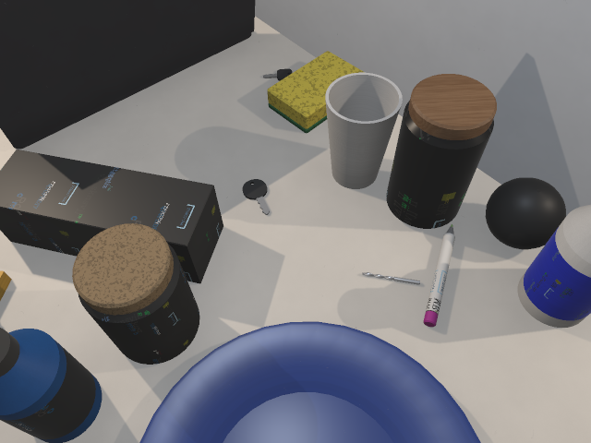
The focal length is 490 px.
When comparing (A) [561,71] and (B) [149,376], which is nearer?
(B) [149,376]

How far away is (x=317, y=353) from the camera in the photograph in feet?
1.341

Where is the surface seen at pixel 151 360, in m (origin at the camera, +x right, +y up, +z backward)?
(-0.119, -0.115, -0.404)

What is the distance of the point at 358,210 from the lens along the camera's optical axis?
509mm

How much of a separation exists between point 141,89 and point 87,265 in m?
0.345

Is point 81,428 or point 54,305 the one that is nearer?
point 81,428

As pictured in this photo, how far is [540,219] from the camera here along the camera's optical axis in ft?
1.409

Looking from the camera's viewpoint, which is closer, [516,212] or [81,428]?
[81,428]

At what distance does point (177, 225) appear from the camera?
1.376 ft

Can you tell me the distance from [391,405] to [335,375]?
0.159 feet

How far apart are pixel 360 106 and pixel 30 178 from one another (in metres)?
0.328

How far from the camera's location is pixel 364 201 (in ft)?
1.692

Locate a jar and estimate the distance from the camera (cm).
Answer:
(137, 293), 33.3 cm

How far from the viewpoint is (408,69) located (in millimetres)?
900

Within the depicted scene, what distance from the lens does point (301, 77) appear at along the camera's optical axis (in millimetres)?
591

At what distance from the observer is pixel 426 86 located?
0.411 meters

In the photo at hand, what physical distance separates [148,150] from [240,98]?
0.441ft

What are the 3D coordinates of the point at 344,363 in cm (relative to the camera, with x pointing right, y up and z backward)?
(4.0, -11.6, -40.5)

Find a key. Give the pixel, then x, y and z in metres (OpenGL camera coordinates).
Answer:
(257, 193), at (-0.041, 0.030, -0.521)
